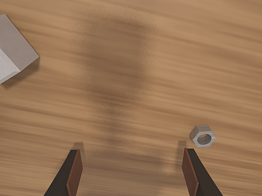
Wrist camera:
1. Estimate depth: the nut.
[1] 133 millimetres
[2] 639 millimetres
[3] 292 millimetres
[4] 1398 millimetres
1
2. Which side of the fingers is the nut on, and how far over?
[1] right by 47 millimetres
[2] left by 47 millimetres
1
3. Vertical offset of the nut w.r.t. gripper axis, tool frame.
up by 6 millimetres
